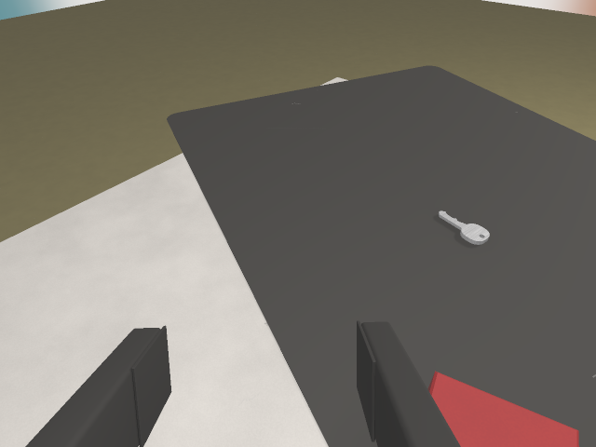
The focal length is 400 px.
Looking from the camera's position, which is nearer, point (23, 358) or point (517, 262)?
point (23, 358)

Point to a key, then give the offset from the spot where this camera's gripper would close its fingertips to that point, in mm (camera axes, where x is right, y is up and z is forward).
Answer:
(467, 230), offset (138, 33, 187)

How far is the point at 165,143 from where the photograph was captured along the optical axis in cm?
187.3

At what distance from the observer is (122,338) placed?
0.777ft

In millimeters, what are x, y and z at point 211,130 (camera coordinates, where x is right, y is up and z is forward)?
(-93, 100, 434)

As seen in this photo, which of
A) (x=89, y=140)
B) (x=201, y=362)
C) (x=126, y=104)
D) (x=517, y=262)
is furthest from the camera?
(x=126, y=104)

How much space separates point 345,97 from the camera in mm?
501

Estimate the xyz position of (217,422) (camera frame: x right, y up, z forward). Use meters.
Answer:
(-0.040, -0.099, 0.200)

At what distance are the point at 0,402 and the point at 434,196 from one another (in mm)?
322

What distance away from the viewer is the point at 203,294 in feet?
0.859

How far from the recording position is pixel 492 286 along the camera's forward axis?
10.46 inches

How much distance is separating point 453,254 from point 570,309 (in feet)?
0.251

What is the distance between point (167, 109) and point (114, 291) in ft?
6.849

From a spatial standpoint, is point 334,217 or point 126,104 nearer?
point 334,217

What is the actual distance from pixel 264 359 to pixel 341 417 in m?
0.052

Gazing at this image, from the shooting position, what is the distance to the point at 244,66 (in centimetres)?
265.9

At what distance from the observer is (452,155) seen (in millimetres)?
393

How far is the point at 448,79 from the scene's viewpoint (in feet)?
1.787
